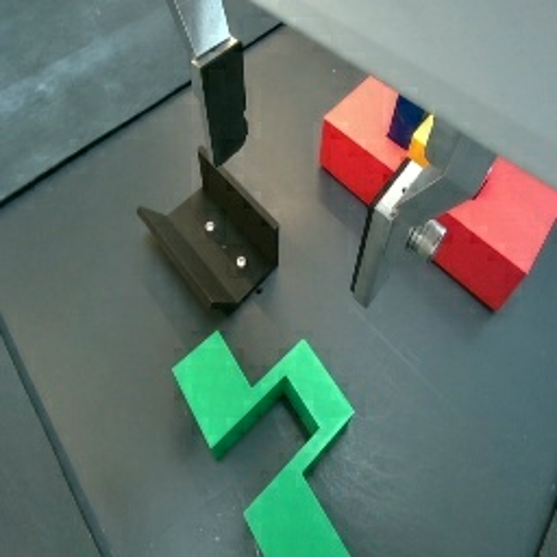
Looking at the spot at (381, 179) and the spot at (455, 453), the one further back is the spot at (381, 179).
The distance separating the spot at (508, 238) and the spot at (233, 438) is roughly two hundred seventy-eight millimetres.
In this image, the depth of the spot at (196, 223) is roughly three hundred seventy-four millimetres.
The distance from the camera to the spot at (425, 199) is one hundred three millimetres.
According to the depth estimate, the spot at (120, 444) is two hundred seventy-nine millimetres from the camera.
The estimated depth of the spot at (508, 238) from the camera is three hundred eight millimetres.
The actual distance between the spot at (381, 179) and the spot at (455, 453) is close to two hundred nine millimetres.
